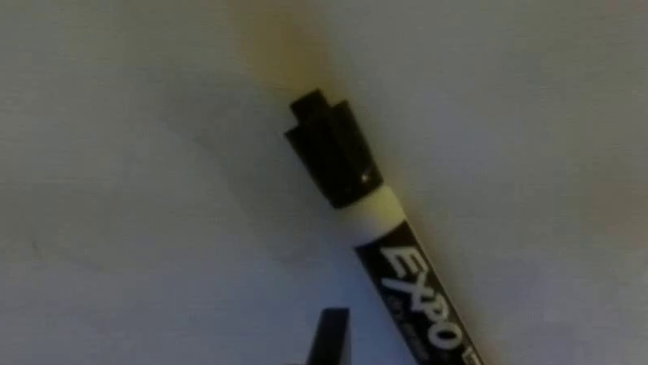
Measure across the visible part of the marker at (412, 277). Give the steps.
Real size ~ 1.6 cm
Endpoints: (380, 295), (433, 267)
Apparent size = sqrt((433 - 380)**2 + (295 - 267)**2) = 60 px
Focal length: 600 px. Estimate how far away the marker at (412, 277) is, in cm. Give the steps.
Depth = focal length * real size / apparent size = 600 * 1.6 / 60 = 16.0 cm
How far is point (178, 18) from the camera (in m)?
0.153
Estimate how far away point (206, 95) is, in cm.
15.8
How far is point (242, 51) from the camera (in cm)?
15.5
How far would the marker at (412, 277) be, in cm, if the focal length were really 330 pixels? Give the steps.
Depth = focal length * real size / apparent size = 330 * 1.6 / 60 = 8.8 cm
